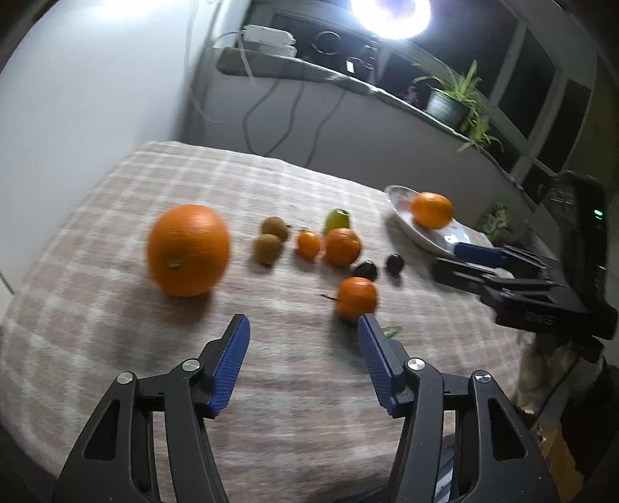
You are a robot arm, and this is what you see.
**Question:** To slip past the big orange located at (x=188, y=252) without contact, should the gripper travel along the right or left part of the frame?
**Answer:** right

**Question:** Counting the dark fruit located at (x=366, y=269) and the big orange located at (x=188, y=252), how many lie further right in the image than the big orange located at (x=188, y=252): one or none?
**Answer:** one

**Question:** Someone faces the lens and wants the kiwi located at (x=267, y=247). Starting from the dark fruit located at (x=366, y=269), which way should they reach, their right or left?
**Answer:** right

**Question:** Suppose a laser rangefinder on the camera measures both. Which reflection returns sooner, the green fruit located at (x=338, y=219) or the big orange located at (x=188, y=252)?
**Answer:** the big orange

